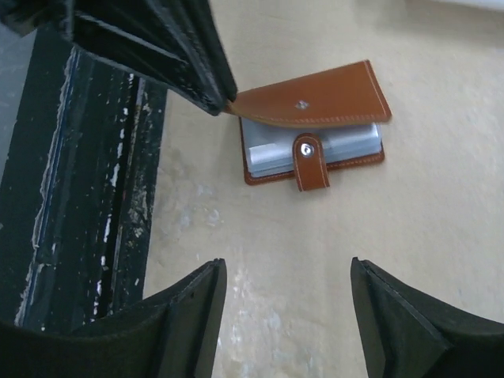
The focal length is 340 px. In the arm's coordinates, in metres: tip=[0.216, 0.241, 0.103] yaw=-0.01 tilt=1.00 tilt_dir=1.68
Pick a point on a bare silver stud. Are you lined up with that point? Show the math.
Bare silver stud: at (307, 148)
Spot straight below the gripper: (315, 254)
Error right in the picture: about -0.002 m
Error up in the picture: about 0.069 m
Picture right, in the arm's axes = (cos(yaw), sin(yaw)) = (cos(-0.01), sin(-0.01)) = (1.000, -0.010)
Picture up, in the arm's axes = (-sin(yaw), cos(yaw)) = (0.010, 1.000)
Move = error right * picture right + error up * picture up = -0.002 * (1.000, -0.010) + 0.069 * (0.010, 1.000) = (-0.001, 0.069) m
New position = tip + move = (0.216, 0.241) + (-0.001, 0.069) = (0.215, 0.310) m
Distance to move = sqrt((-0.001)^2 + 0.069^2) = 0.069 m
Lined up (within 0.02 m)? 0.069 >= 0.02, so no
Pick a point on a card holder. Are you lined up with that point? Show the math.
Card holder: at (332, 99)
Spot straight below the gripper: (315, 254)
Error right in the picture: about 0.017 m
Error up in the picture: about 0.094 m
Picture right, in the arm's axes = (cos(yaw), sin(yaw)) = (cos(-0.01), sin(-0.01)) = (1.000, -0.010)
Picture up, in the arm's axes = (-sin(yaw), cos(yaw)) = (0.010, 1.000)
Move = error right * picture right + error up * picture up = 0.017 * (1.000, -0.010) + 0.094 * (0.010, 1.000) = (0.018, 0.094) m
New position = tip + move = (0.216, 0.241) + (0.018, 0.094) = (0.234, 0.335) m
Distance to move = sqrt(0.018^2 + 0.094^2) = 0.096 m
Lined up (within 0.02 m)? 0.096 >= 0.02, so no
